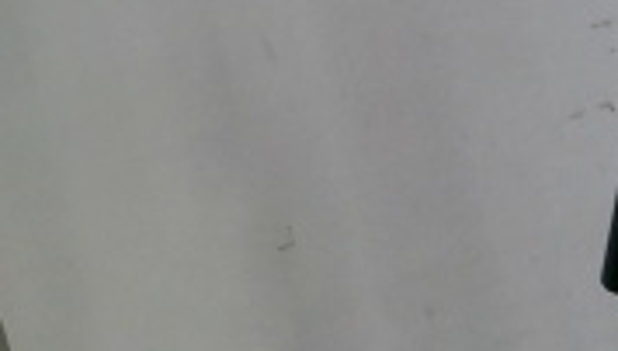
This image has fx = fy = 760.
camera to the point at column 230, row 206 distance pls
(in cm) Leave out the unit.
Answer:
25.9
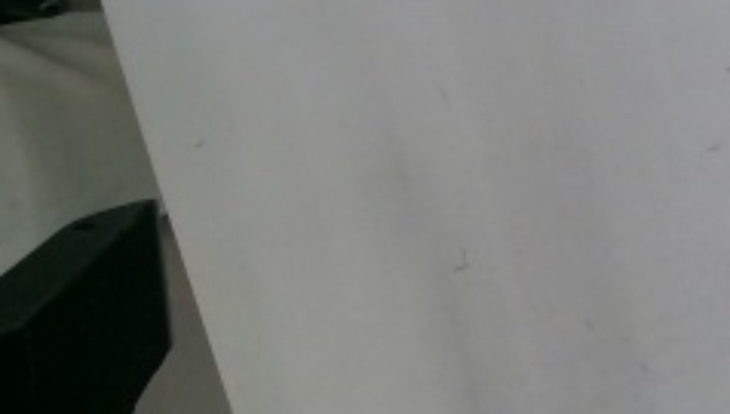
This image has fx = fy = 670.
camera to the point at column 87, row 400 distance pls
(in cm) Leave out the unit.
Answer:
7.9
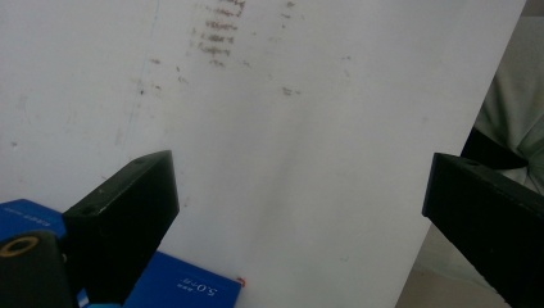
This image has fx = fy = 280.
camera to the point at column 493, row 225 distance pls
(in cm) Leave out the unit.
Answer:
6.8
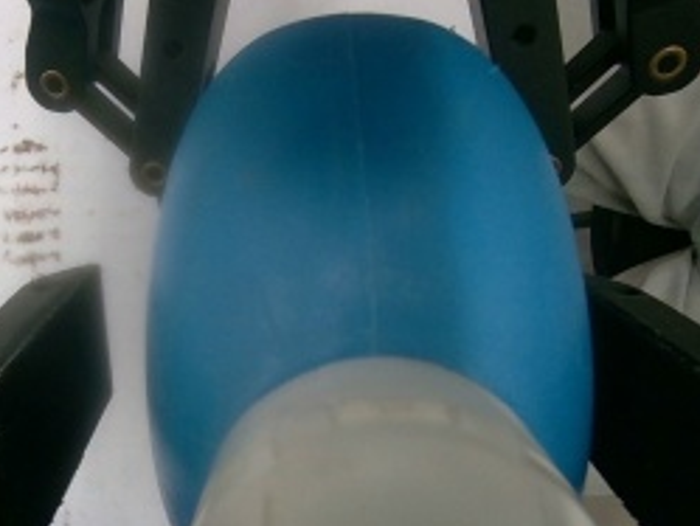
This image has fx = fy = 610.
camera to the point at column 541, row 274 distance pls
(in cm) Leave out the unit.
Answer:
7.6
